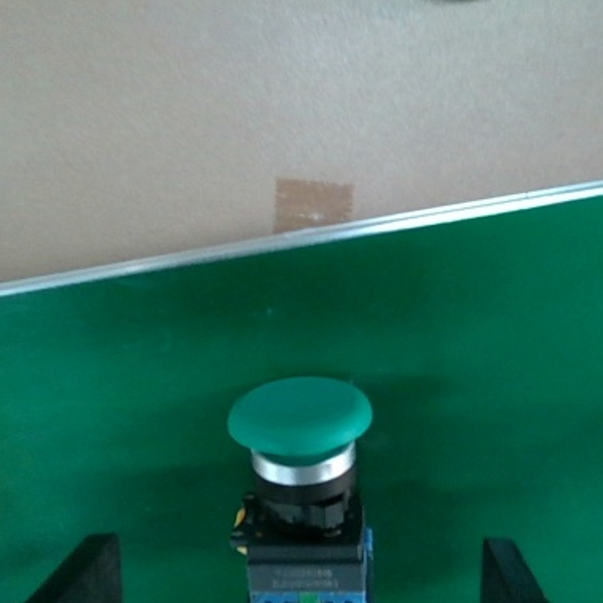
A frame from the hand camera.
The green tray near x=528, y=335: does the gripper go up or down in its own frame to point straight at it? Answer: Move the gripper up.
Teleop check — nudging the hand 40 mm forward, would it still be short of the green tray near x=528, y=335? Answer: no
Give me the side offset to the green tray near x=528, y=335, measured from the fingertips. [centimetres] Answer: Around 6.3 cm to the right.
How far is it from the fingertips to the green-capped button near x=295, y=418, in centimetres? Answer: approx 3.6 cm
